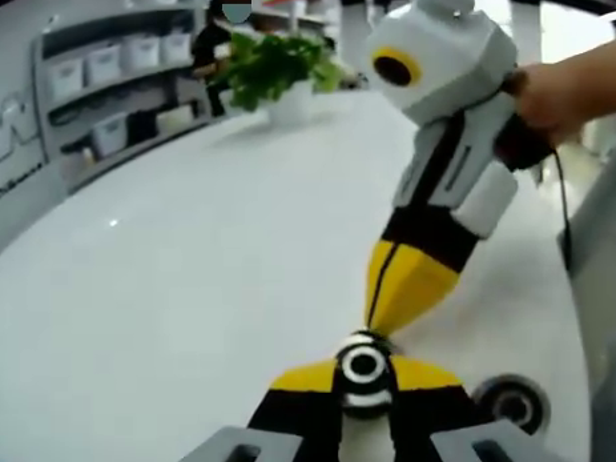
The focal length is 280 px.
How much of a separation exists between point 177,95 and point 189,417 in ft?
9.886

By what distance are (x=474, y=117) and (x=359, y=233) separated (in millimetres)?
155

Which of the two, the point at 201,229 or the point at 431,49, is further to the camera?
the point at 201,229

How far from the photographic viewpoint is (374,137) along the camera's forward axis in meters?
0.539

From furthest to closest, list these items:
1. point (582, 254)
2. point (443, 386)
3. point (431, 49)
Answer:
point (582, 254)
point (431, 49)
point (443, 386)

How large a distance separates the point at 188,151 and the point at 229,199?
50.0 centimetres

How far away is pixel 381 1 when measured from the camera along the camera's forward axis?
382.4cm

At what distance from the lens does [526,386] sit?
0.086 m

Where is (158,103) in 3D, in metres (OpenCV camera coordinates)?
(-1.505, -1.210, 2.301)

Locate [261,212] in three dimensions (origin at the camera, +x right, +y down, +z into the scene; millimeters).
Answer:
(-54, -21, 323)

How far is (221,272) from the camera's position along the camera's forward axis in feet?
0.782

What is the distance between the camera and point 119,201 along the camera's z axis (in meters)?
0.491

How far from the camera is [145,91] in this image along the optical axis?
213.4cm

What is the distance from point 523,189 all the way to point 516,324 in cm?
22.8

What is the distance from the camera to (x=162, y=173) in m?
0.590

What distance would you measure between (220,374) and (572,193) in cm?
293.8

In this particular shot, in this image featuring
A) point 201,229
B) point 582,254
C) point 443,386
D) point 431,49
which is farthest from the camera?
point 201,229

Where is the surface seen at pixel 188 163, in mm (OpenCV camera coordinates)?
(-289, -157, 621)

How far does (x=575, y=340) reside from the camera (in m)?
0.107

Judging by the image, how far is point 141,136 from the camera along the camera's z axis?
78.75 inches

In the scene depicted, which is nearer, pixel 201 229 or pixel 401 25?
pixel 401 25

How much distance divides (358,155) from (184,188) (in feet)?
0.999

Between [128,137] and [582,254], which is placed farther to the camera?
[128,137]
